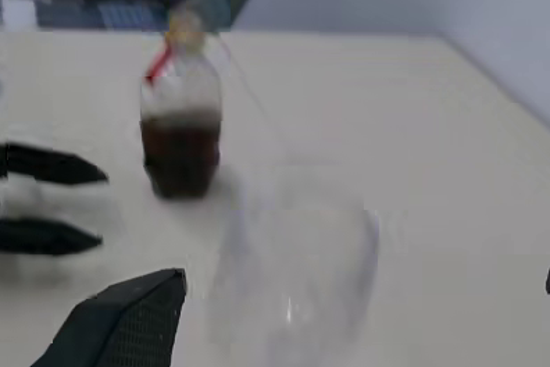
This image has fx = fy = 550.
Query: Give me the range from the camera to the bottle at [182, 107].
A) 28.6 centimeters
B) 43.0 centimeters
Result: B) 43.0 centimeters
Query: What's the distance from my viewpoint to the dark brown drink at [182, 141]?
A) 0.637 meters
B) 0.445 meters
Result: B) 0.445 meters
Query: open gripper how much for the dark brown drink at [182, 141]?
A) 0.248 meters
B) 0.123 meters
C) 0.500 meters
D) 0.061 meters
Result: D) 0.061 meters
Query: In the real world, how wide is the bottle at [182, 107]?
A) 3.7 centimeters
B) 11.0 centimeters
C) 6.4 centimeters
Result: C) 6.4 centimeters
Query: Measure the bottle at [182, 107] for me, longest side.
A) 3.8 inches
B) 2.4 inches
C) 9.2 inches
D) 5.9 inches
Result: D) 5.9 inches
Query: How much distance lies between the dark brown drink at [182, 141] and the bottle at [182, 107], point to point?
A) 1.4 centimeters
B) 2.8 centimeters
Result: B) 2.8 centimeters
